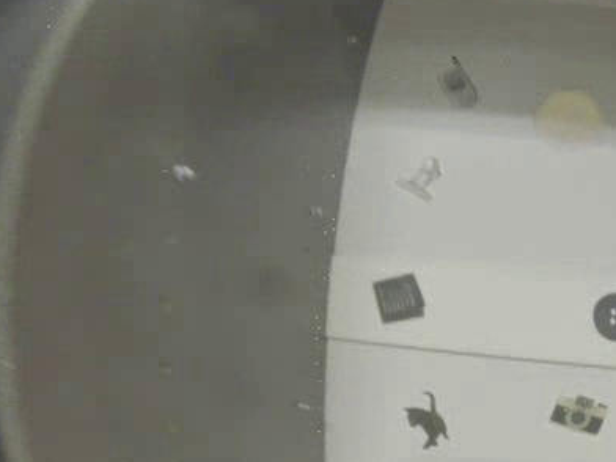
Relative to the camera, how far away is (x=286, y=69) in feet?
1.035

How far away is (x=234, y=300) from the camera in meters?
0.289

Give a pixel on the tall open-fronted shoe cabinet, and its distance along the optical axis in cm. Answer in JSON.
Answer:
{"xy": [172, 272], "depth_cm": 24.1}

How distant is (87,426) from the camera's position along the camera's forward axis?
7.28 inches

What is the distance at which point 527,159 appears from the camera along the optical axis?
1.225 ft

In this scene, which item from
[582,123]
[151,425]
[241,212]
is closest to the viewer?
[151,425]

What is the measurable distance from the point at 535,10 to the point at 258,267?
0.351m

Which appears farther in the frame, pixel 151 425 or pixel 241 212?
pixel 241 212

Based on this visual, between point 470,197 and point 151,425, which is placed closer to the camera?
point 151,425

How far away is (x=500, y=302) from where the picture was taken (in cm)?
36.2

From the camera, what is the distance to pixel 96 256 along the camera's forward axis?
0.646ft

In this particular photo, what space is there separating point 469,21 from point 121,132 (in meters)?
0.345

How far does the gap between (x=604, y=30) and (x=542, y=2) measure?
6.5 cm

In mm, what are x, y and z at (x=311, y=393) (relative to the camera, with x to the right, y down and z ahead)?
(-2, 143, 381)

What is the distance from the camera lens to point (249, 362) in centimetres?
30.3

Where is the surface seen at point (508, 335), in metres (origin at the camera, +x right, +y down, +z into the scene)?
(0.151, 0.090, 0.355)

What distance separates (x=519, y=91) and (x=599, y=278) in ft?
0.630

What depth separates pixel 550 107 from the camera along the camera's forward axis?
37.3cm
